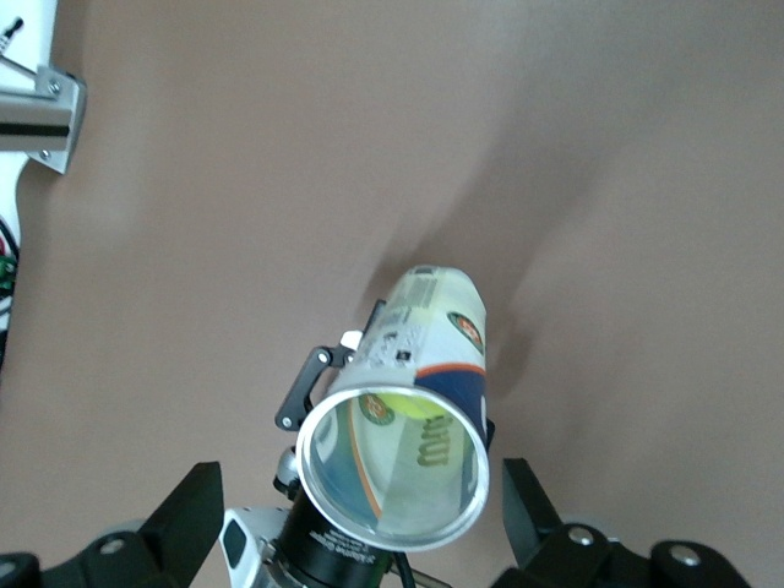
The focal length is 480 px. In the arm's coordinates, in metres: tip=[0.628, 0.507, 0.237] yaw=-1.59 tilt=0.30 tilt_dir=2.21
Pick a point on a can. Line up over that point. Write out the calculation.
Can: at (393, 466)
Where the gripper would land: (447, 286)
Offset right in the image ~ -0.001 m
Offset up in the image ~ -0.036 m
Image right, in the arm's axes = (cos(yaw), sin(yaw)) = (cos(-1.59), sin(-1.59)) = (-0.019, -1.000)
Image up, in the arm's axes = (-sin(yaw), cos(yaw)) = (1.000, -0.019)
Move = offset right * image right + offset up * image up = -0.001 * (-0.019, -1.000) + (-0.036) * (1.000, -0.019) = (-0.036, 0.002) m
Goal = tip + move = (0.628, 0.507) + (-0.036, 0.002) = (0.592, 0.509) m
Distance to move = sqrt((-0.036)**2 + 0.002**2) = 0.036 m
Lined up already (within 0.02 m)? 0.036 >= 0.02, so no
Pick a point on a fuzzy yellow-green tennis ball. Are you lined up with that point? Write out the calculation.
Fuzzy yellow-green tennis ball: at (412, 407)
Where the gripper would land: (447, 286)
Offset right in the image ~ 0.002 m
Offset up in the image ~ -0.018 m
Image right, in the arm's axes = (cos(yaw), sin(yaw)) = (cos(-1.59), sin(-1.59)) = (-0.019, -1.000)
Image up, in the arm's axes = (-sin(yaw), cos(yaw)) = (1.000, -0.019)
Move = offset right * image right + offset up * image up = 0.002 * (-0.019, -1.000) + (-0.018) * (1.000, -0.019) = (-0.018, -0.002) m
Goal = tip + move = (0.628, 0.507) + (-0.018, -0.002) = (0.610, 0.505) m
Distance to move = sqrt((-0.018)**2 + (-0.002)**2) = 0.018 m
Lined up (within 0.02 m)? 0.018 < 0.02, so yes
